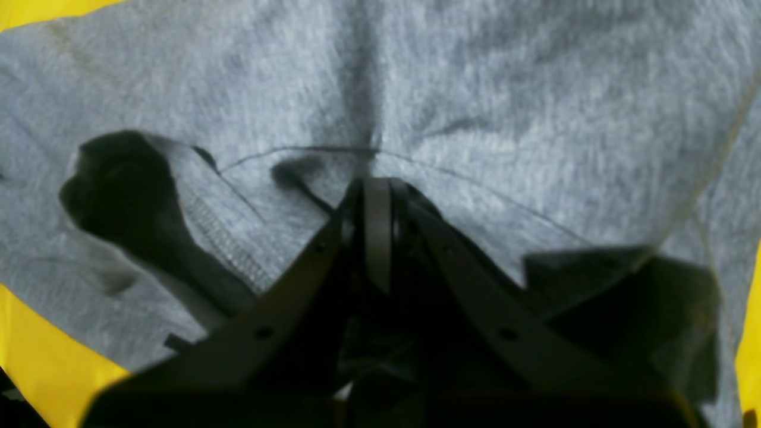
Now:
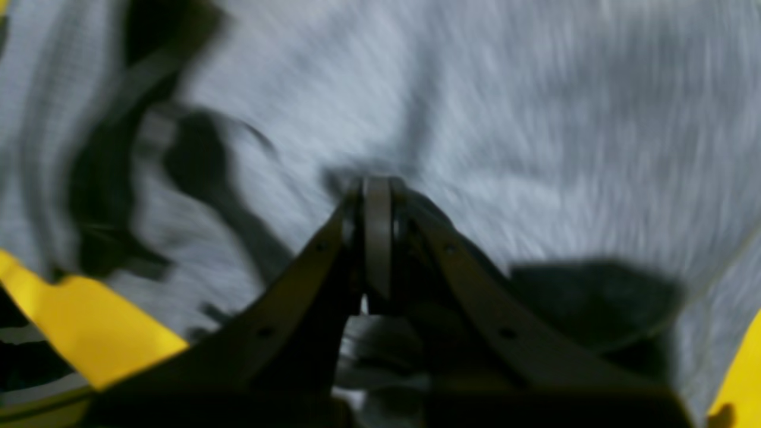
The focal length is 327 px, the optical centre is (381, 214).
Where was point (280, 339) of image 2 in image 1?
on the gripper
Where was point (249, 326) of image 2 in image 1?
on the gripper
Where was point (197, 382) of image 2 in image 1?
on the gripper
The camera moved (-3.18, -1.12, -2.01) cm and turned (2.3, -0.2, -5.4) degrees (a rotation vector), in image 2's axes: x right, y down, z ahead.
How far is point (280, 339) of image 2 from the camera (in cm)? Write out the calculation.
Match in image 1: it moves with the camera, so can't triangulate
Depth ≈ 5.7 cm
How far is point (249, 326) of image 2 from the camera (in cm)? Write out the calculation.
Match in image 1: it moves with the camera, so can't triangulate
Depth ≈ 6.0 cm
